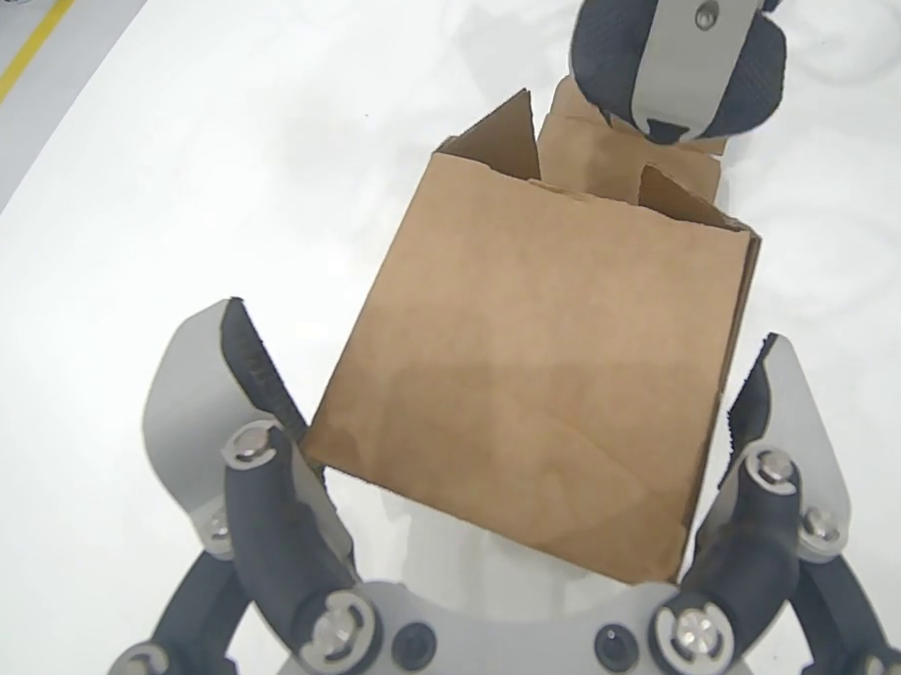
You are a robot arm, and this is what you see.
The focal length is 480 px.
[request] What does the carton at pixel column 530, row 377 measure across?
[reply] ~8.0 cm
